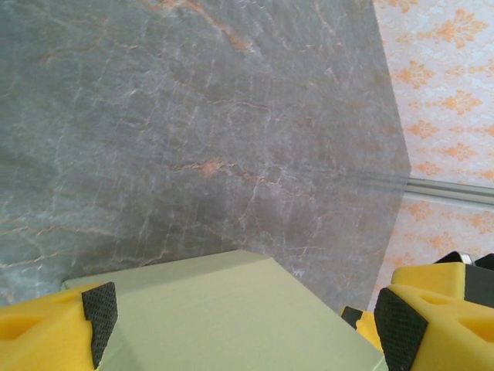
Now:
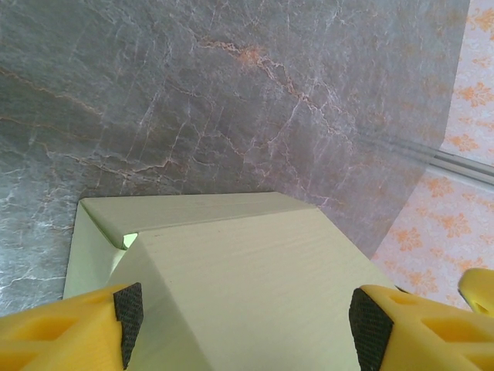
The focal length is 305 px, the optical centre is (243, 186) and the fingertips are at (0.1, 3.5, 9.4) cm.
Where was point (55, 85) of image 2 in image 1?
[85, 225]
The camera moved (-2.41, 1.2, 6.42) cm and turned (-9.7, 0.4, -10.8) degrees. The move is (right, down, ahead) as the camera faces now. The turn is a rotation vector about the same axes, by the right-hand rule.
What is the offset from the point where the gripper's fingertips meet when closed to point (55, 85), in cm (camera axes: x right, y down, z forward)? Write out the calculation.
In image 1: (85, 225)
Lens distortion: small
With the camera's turn undone = (85, 225) rotated by (9.7, -0.4, 10.8) degrees = (82, 143)
Parallax in y = 143 - 85 = 58 px
Pixels from centre = 143 - 186 = -43 px
Depth = (focal length * move down - pixels from centre * move ahead) / parallax = (305 * 1.2 - (-43) * 6.42) / 58 = (366 - (-276.06)) / 58 = 642.06 / 58 = 11.1 cm
Right of the camera = (x - centre x) * depth / focal length = (55 - 243) * 11.1 / 305 = -6.8 cm
Down from the camera = (y - centre y) * depth / focal length = (85 - 186) * 11.1 / 305 = -3.7 cm
From the fingertips = (right, down, depth) - fingertips = (-6.8, -3.7, 11.1) - (0.1, 3.5, 9.4) = (-6.9, -7.2, 1.7) cm
Would the fingertips close on that exact spot? no
